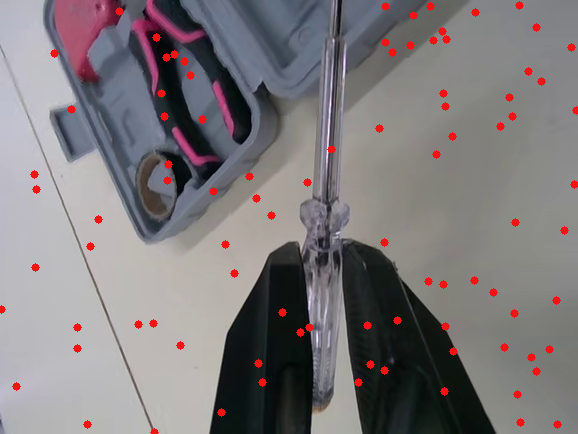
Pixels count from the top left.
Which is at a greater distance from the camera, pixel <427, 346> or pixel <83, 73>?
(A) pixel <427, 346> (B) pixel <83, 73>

(B)

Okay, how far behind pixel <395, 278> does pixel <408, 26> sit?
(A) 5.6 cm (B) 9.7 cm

(A)

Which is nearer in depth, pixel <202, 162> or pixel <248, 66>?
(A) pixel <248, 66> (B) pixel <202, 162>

(A)

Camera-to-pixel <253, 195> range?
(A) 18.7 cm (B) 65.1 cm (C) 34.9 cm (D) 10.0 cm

(A)

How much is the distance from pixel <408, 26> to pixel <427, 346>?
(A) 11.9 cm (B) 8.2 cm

(A)

